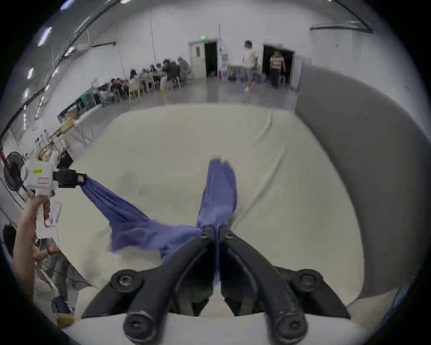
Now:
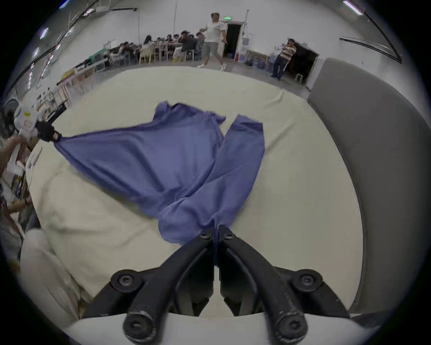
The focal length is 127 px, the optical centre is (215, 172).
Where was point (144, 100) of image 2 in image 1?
[154, 157]
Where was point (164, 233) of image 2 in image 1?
hidden
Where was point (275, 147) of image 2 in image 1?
[273, 183]
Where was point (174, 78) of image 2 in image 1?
[172, 124]
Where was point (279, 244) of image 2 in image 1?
[284, 259]
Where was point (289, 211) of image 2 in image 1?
[289, 234]
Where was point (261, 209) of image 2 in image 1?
[268, 239]
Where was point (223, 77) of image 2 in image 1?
[215, 112]
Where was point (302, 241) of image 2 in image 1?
[302, 253]
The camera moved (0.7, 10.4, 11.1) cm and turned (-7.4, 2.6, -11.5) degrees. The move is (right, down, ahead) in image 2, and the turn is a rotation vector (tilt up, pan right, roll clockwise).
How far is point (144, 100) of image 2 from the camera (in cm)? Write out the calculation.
In image 1: (154, 157)
Lens distortion: too large to triangulate
Depth ≈ 45.7 cm
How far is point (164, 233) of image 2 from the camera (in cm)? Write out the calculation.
In image 1: hidden, so can't triangulate
Depth ≈ 20.6 cm
